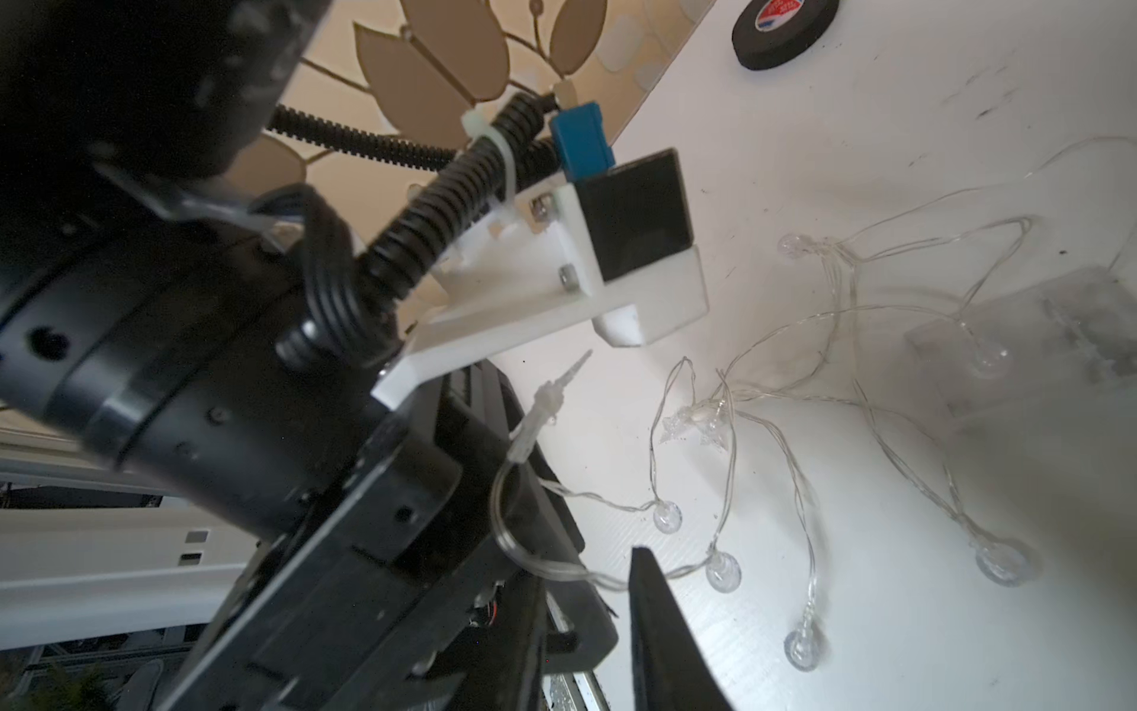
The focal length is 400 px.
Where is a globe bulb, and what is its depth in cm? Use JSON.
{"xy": [669, 516], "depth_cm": 28.1}
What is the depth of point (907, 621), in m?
0.194
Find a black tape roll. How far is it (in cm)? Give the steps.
Location: (764, 50)
Edges: (732, 34), (821, 34)
Size in pixels = 821 - 732 = 89 px
Actual size ~ 8.1 cm
Depth = focal length * actual size / size in pixels = 400 * 8.1 / 89 = 36.4 cm
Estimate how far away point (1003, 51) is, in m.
0.252
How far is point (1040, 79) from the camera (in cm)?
23.5
